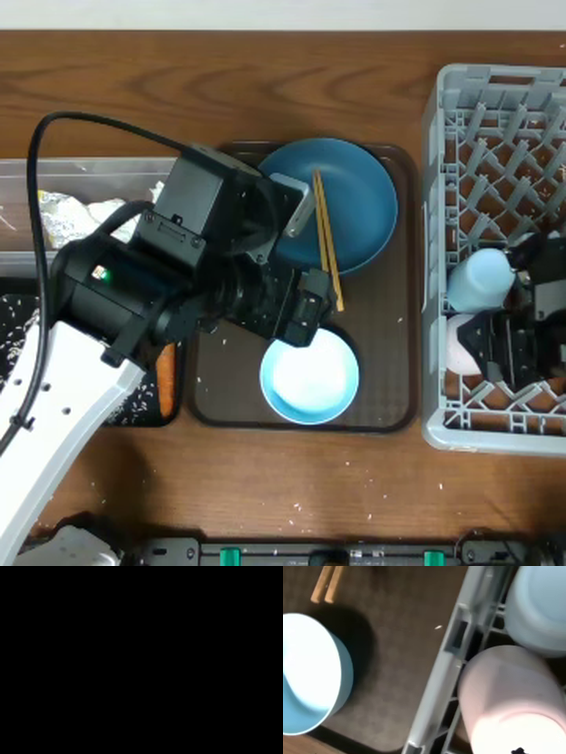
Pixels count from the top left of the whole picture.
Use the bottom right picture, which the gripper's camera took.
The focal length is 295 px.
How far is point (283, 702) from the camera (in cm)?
32.9
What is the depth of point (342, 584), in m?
0.32
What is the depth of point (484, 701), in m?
0.18
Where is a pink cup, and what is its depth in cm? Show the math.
Position in the image: (516, 704)
Opposite edges: (466, 729), (565, 699)
Size in pixels = √((565 - 466)² + (729 - 699)²) = 103 px
Real size ≈ 6.2 cm
Depth = focal length · real size / size in pixels = 295 · 6.2 / 103 = 17.8 cm
